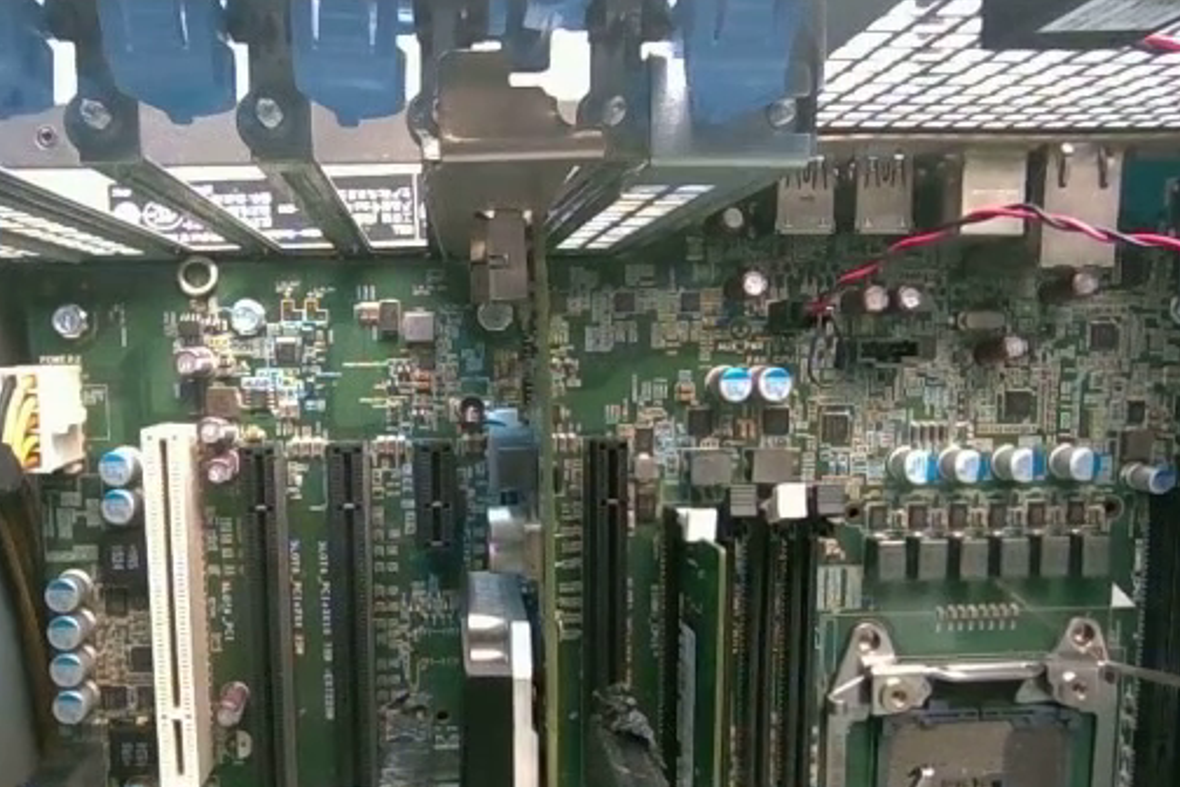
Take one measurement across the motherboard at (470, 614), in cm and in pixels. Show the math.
Actual size ~ 27.0 cm
Endpoints: (53, 648), (1141, 560)
Size in pixels = sqrt((1141 - 53)**2 + (648 - 560)**2) = 1092 px
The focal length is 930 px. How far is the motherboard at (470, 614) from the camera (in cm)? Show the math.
Distance from the camera = focal length * actual size / size in pixels = 930 * 27.0 / 1092 = 23.0 cm
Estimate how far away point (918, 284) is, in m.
0.221
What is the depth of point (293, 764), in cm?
22.8
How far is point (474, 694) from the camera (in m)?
0.156
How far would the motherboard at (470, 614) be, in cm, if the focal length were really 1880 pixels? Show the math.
Distance from the camera = focal length * actual size / size in pixels = 1880 * 27.0 / 1092 = 46.5 cm
